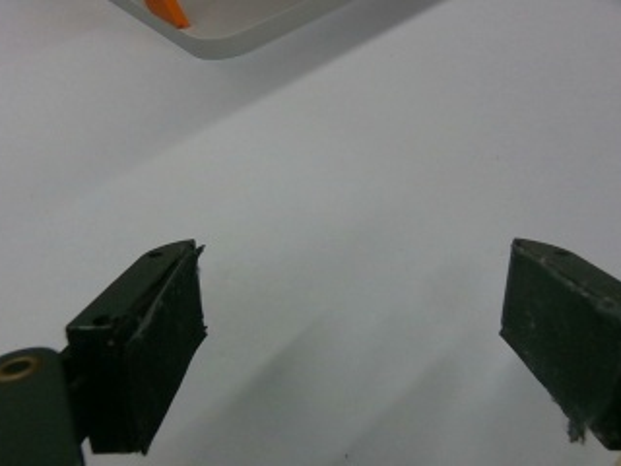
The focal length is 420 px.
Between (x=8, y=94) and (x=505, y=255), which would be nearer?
(x=505, y=255)

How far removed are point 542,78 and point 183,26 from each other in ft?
0.654

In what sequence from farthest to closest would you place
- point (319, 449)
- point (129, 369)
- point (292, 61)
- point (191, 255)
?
1. point (292, 61)
2. point (319, 449)
3. point (191, 255)
4. point (129, 369)

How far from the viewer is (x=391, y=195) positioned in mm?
164

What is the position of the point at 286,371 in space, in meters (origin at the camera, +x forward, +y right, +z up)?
(0.123, -0.007, -0.041)

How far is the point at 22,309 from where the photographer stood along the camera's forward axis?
144mm

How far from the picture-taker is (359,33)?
249 millimetres

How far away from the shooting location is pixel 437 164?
173 millimetres

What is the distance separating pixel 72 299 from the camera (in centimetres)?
14.5

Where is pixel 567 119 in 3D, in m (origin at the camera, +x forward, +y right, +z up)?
(0.185, 0.115, 0.051)

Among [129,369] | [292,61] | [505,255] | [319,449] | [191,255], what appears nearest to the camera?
[129,369]

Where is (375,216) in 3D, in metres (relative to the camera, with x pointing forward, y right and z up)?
(0.158, 0.025, 0.006)

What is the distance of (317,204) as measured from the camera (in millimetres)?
164

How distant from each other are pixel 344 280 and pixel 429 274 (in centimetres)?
2.9

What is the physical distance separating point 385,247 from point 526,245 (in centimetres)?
6.6

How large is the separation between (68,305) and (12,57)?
21.2 centimetres

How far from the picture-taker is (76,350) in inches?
2.50

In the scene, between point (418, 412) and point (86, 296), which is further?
point (86, 296)

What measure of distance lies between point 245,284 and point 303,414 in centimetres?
4.7

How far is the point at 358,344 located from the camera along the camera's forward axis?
12.7cm

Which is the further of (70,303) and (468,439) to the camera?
(70,303)

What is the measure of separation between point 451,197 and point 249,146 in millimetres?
90

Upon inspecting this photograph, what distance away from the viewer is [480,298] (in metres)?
0.133
